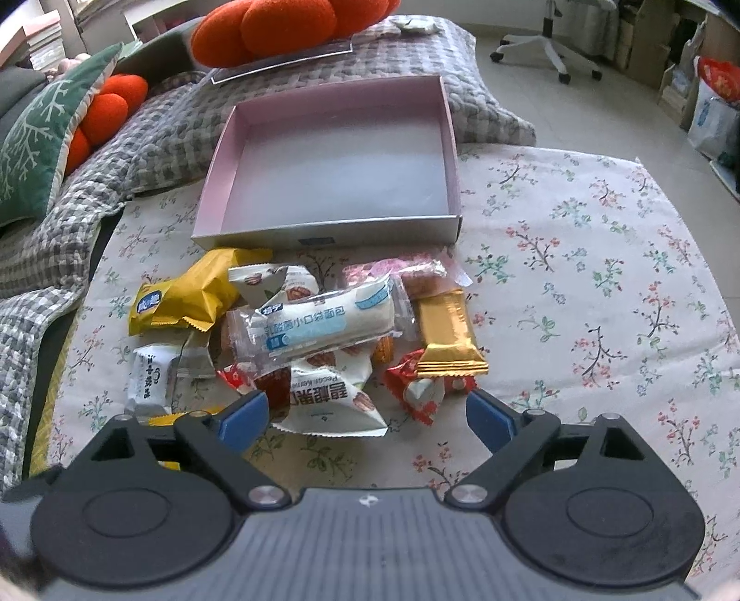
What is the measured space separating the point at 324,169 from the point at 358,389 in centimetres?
24.6

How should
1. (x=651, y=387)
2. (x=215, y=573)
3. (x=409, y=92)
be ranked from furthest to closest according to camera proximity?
(x=409, y=92) → (x=651, y=387) → (x=215, y=573)

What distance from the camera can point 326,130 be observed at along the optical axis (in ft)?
1.191

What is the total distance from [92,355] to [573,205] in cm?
55.9

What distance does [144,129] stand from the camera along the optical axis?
47.9cm

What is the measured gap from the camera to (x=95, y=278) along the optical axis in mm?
357

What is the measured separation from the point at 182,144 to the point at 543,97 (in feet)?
4.485

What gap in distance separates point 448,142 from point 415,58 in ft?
0.730

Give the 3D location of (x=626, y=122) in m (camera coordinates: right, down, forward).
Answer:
(1.099, -0.812, 0.964)

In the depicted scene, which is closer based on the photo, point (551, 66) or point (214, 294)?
point (214, 294)

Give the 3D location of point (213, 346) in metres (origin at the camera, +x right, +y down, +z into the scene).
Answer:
(-0.128, 0.027, 0.270)

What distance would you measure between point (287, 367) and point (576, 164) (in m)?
0.403

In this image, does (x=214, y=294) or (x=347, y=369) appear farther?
(x=214, y=294)

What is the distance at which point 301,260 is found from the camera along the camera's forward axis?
1.055 ft

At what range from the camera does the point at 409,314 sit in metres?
0.235

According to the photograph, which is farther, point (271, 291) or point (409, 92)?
point (409, 92)

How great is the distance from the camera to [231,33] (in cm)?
35.5

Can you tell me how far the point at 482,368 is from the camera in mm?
192

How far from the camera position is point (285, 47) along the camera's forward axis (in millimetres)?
380

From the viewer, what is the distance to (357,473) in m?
0.216

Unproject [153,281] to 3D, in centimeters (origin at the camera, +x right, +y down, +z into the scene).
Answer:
(-24.3, -3.7, 33.9)

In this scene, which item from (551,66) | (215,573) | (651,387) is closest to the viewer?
(215,573)

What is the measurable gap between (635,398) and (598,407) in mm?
38
